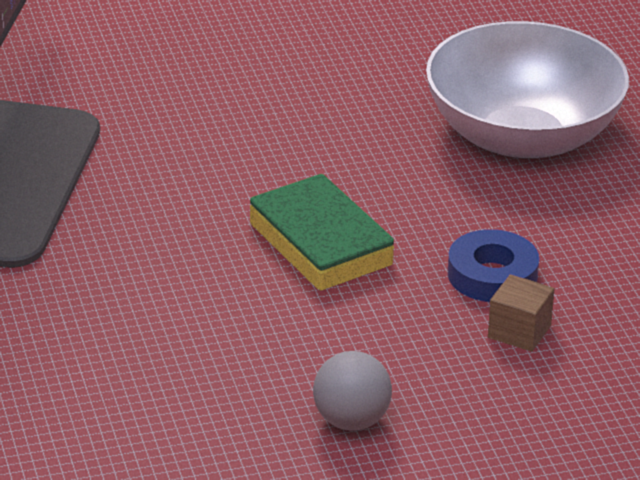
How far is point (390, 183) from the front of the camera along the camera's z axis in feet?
6.852

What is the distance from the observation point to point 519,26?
2.187m

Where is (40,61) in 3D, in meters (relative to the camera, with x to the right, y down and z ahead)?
(-0.245, -0.156, 2.229)

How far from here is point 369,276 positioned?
1985 mm

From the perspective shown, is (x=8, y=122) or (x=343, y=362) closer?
(x=343, y=362)

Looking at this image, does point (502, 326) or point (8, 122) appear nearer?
point (502, 326)

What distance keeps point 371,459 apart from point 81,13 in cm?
65.6

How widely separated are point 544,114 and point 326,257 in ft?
1.001

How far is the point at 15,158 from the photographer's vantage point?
208.9 cm

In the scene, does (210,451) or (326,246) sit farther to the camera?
(326,246)

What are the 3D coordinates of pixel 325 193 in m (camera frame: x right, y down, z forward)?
(0.004, -0.037, 2.030)

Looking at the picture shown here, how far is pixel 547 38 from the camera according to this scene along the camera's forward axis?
2.188 meters

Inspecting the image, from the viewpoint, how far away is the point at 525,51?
2.194m

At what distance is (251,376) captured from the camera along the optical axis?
6.173ft

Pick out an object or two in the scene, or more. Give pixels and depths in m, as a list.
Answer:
- sponge (321, 231): 1.988 m
- ball (352, 390): 1.797 m

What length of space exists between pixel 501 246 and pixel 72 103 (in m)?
0.417

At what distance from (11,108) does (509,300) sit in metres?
0.497

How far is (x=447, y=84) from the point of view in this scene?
7.083ft
